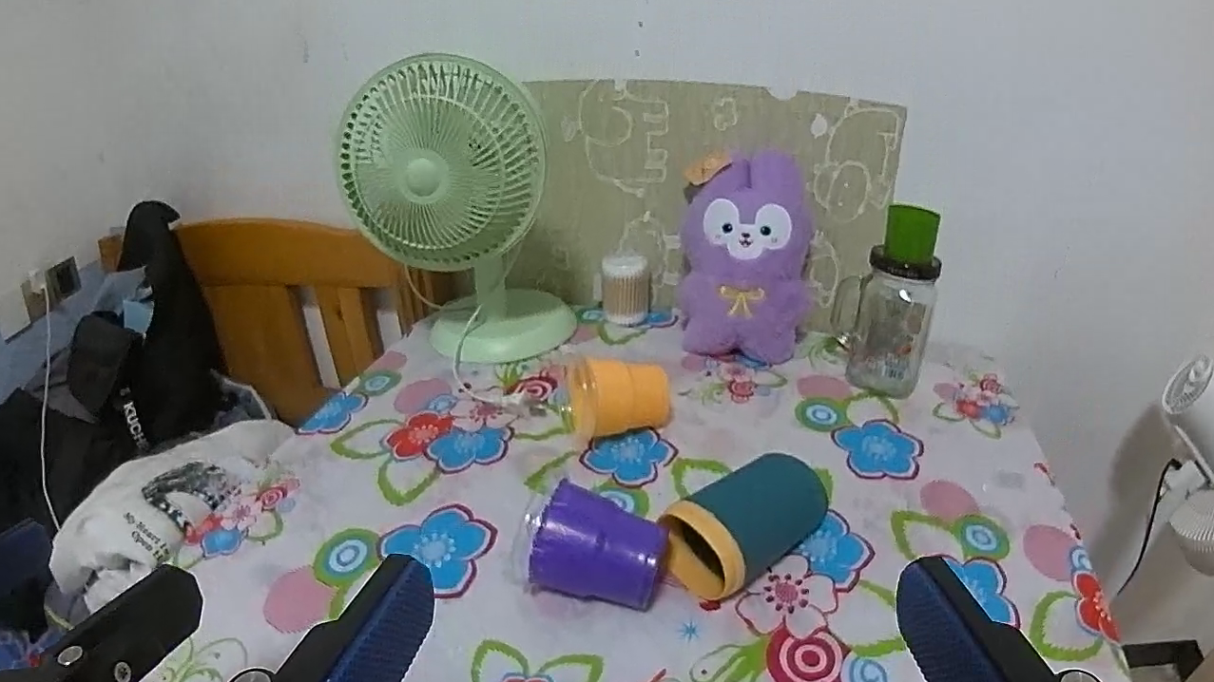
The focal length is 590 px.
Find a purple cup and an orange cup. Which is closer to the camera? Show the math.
Purple cup: pixel (591, 551), depth ≈ 31.8 cm
Orange cup: pixel (612, 396), depth ≈ 46.1 cm
Depths: 31.8 < 46.1
Answer: purple cup
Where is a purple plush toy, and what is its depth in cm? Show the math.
Pixel: (750, 229)
Opposite edges: (685, 253), (806, 258)
Size in the image = √((806 − 685)² + (258 − 253)²) = 121 px
Actual size ≈ 12.8 cm
Distance = focal length × actual size / size in the image = 590 × 12.8 / 121 = 62.4 cm
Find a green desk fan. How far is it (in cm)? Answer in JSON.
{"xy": [443, 152], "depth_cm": 45.6}
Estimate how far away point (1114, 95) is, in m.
0.465
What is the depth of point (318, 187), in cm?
71.9
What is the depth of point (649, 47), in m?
0.568
